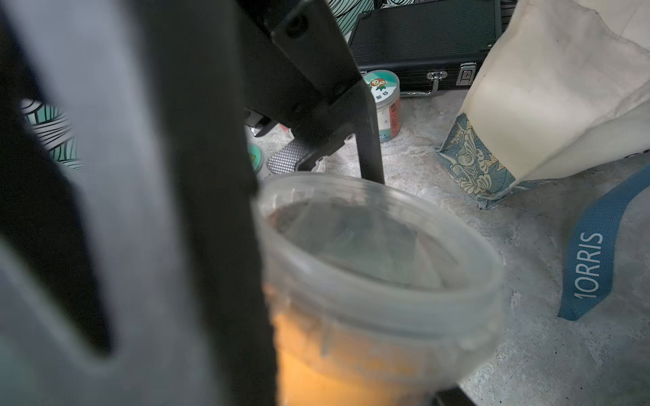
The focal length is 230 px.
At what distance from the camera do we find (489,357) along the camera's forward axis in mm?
261

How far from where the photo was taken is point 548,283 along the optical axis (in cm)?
28.0

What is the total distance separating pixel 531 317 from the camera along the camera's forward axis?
10.61 inches

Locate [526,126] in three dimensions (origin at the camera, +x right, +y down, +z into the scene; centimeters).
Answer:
(19.4, -6.9, 22.6)

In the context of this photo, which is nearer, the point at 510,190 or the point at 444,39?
the point at 510,190

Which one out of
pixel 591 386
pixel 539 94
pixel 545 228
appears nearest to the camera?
pixel 539 94

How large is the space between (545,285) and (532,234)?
0.062 m

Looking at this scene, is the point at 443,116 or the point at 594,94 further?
the point at 443,116

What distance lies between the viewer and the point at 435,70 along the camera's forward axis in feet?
1.406

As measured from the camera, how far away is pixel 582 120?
0.605 feet

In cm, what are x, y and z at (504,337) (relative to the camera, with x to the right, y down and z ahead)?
(20.3, 15.0, 26.7)

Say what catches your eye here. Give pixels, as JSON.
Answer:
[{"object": "orange jar", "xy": [379, 273]}]

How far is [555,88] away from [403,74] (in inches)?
11.75

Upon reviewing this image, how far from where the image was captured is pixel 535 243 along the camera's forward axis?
302 millimetres

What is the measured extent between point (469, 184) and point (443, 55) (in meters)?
0.238

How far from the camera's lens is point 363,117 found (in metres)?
0.118

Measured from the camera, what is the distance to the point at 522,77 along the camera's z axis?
216 mm

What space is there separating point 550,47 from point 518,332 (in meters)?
0.276
